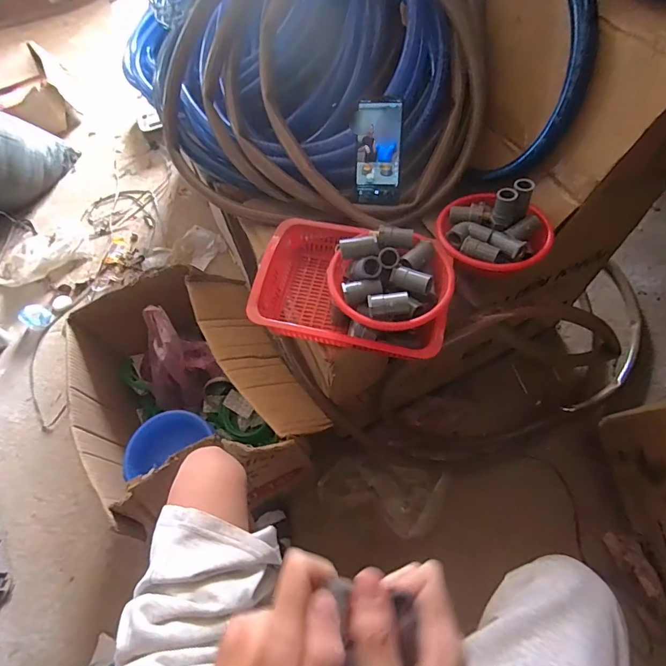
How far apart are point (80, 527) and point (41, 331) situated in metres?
0.60

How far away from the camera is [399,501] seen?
97.7cm

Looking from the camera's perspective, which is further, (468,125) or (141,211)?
(141,211)

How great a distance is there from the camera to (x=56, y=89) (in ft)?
5.73

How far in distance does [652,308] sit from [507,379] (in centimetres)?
55.3

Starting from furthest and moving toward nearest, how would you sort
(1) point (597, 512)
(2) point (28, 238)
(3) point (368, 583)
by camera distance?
(2) point (28, 238), (1) point (597, 512), (3) point (368, 583)

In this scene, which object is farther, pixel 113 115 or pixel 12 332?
pixel 113 115

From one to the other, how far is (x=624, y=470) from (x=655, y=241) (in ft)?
2.85

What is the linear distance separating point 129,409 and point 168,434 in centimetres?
21.5

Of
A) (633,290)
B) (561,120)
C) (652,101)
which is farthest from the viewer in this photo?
(633,290)

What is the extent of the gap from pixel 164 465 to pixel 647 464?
877 millimetres

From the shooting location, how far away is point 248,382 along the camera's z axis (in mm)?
823

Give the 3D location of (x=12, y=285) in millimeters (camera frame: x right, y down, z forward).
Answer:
(-1007, -149, 1353)

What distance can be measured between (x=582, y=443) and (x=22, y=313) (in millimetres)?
1587

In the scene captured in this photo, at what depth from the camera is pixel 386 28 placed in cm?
75.0

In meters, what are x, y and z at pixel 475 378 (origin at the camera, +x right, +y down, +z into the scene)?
(0.361, 0.116, 1.088)

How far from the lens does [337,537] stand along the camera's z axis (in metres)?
1.00

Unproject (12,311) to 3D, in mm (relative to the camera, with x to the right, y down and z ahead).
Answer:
(-1011, -67, 1360)

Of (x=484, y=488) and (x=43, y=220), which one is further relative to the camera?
(x=43, y=220)

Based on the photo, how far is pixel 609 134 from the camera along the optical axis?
1.977ft

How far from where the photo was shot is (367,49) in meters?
0.75

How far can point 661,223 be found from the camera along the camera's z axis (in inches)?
56.17

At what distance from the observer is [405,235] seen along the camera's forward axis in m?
0.62
